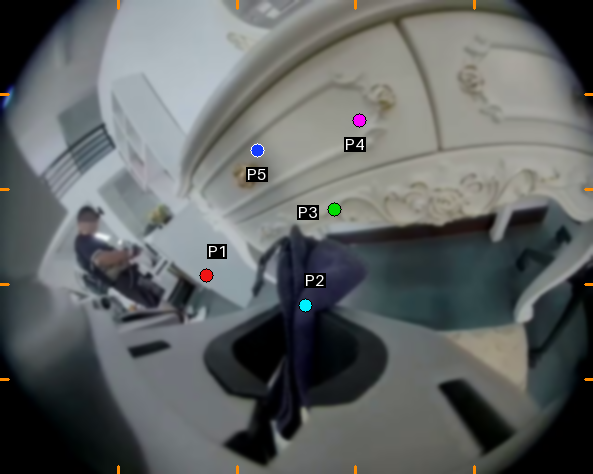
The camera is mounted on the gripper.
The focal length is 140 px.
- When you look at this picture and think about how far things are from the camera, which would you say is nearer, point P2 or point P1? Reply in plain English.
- In the depth comparison of point P2 and point P1, the closer one is point P2.
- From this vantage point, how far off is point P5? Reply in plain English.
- Relative to the camera, point P5 sits at a depth of 0.148 m.
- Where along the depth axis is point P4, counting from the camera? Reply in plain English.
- Point P4 has a depth from the camera of 0.099 m.
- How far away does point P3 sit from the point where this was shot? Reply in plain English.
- Along the camera's viewing axis, point P3 is 0.176 m out.
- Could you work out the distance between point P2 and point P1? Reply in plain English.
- The direct distance between point P2 and point P1 works out to 0.920 m.
